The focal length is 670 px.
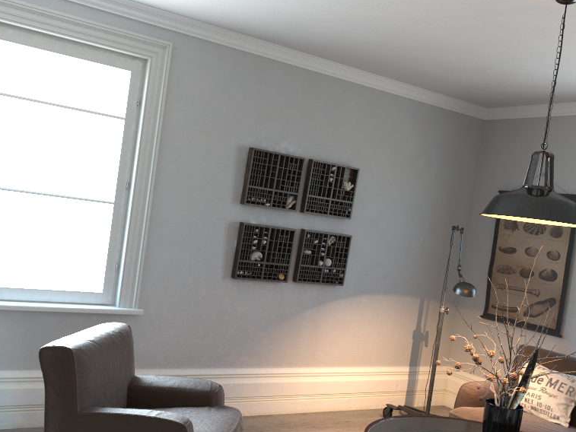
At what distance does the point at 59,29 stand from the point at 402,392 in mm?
4044

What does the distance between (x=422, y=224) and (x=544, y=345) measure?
139cm

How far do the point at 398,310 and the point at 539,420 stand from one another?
1685 millimetres

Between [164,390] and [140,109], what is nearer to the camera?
[164,390]

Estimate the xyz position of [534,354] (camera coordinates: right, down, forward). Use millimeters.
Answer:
(1156, 649, 3199)

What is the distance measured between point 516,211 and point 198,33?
2511 mm

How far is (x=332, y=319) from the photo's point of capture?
17.9ft

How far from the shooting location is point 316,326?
17.7 ft

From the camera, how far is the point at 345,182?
5.38 metres

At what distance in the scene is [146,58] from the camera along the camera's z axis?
4.42 meters

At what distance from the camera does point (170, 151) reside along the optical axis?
15.0 ft

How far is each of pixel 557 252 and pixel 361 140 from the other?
1.81 meters

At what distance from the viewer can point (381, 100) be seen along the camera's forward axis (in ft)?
18.3

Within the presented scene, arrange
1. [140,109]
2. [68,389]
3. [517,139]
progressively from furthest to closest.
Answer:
[517,139] > [140,109] > [68,389]

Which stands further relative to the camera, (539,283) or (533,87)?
(539,283)

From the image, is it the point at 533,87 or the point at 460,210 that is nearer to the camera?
the point at 533,87

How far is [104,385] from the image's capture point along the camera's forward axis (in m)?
3.30

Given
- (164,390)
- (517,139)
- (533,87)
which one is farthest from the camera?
(517,139)

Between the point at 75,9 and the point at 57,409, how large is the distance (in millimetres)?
2435

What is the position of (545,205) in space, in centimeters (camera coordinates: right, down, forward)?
(116, -5, 311)

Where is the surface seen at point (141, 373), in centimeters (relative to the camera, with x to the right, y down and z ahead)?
(-100, 107, 454)

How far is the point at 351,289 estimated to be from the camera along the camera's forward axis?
556 centimetres

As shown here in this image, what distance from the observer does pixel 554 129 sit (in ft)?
18.7
